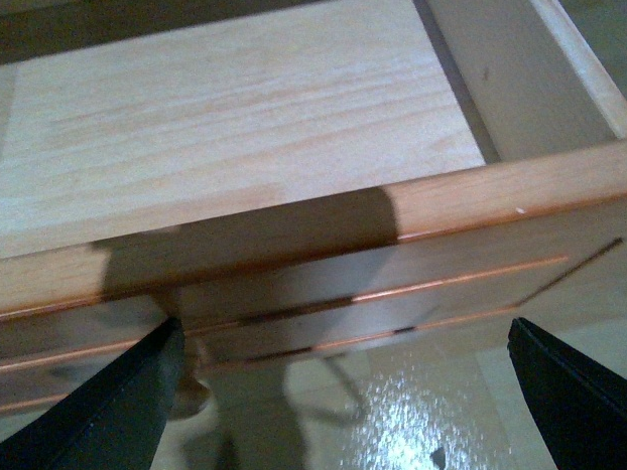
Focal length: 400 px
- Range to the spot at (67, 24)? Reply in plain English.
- The spot at (67, 24) sits 292 millimetres from the camera.
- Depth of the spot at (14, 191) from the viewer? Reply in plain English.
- The spot at (14, 191) lies at roughly 231 millimetres from the camera.
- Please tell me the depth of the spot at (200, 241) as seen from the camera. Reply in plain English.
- In this image, the depth of the spot at (200, 241) is roughly 85 millimetres.
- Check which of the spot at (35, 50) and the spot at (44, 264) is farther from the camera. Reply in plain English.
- Of the spot at (35, 50) and the spot at (44, 264), the one farther from the camera is the spot at (35, 50).
